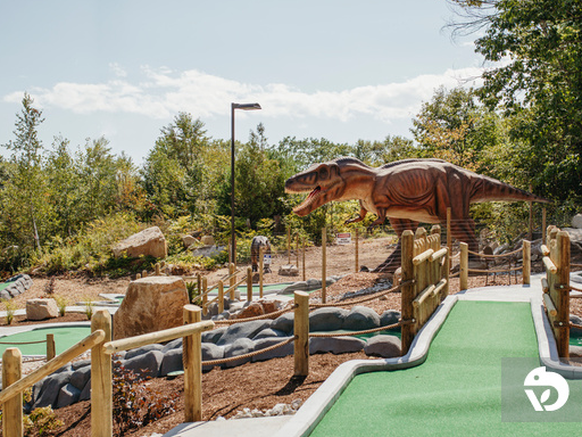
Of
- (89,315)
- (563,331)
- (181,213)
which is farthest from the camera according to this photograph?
(181,213)

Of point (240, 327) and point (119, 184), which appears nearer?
point (240, 327)

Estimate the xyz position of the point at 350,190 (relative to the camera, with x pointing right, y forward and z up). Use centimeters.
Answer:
(131, 1188, 61)

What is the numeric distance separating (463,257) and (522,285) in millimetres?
1426

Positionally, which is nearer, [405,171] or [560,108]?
[405,171]

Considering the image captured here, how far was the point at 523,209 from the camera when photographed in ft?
58.3

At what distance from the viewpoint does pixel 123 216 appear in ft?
94.6

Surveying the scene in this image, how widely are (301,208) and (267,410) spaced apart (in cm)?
730

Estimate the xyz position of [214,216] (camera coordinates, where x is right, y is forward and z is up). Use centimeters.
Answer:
(-384, 2783, 8)

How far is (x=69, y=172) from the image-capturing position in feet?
104

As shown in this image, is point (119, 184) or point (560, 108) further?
point (119, 184)

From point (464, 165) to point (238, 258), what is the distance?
34.4 ft

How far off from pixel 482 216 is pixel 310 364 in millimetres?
14949

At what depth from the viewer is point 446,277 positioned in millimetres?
8977

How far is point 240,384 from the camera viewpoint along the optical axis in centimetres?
567

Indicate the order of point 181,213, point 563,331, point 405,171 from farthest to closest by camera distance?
point 181,213
point 405,171
point 563,331

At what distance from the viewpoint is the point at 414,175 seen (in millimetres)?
12021

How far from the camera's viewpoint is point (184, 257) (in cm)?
2351

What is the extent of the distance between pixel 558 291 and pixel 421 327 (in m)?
1.68

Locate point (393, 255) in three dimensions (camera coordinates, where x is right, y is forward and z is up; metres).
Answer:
(2.43, 12.77, -0.87)

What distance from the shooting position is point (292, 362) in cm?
608

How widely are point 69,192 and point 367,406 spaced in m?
30.2

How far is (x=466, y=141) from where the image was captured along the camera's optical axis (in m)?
26.4
